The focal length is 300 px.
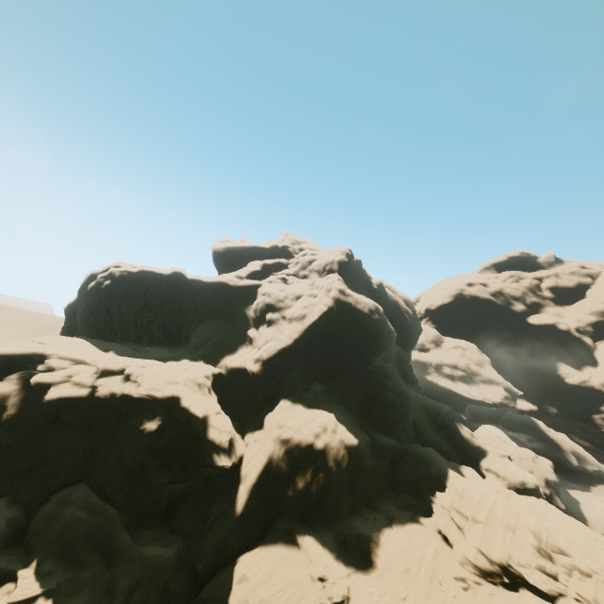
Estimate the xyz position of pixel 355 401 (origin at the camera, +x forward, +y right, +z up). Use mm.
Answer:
(39188, 6919, -12920)

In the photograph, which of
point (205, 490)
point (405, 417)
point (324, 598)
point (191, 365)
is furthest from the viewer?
point (405, 417)

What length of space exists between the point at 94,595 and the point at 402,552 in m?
20.8

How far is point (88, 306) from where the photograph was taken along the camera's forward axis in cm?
4438

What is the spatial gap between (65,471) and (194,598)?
556 inches

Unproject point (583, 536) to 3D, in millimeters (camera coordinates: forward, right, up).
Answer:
(29438, 27460, -22860)

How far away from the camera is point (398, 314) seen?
2559 inches

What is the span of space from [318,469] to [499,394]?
230 ft

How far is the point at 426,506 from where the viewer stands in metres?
27.7

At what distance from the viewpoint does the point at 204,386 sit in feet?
102

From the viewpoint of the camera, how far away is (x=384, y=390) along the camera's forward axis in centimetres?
4056

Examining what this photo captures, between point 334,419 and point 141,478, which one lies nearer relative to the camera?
point 141,478

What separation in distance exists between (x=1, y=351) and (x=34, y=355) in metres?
2.47

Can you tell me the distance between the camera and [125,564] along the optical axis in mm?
20625

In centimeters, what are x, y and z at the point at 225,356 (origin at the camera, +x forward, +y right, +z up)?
(3784, -964, -680)

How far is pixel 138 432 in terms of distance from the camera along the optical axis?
25.0 meters

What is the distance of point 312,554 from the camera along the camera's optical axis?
21359 mm

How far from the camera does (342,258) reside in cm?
5450

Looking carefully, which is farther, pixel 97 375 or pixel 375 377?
pixel 375 377

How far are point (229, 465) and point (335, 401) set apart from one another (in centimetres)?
1493

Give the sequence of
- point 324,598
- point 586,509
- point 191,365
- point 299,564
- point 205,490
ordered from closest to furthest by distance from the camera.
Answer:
point 324,598
point 299,564
point 205,490
point 191,365
point 586,509

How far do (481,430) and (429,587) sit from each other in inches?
2239
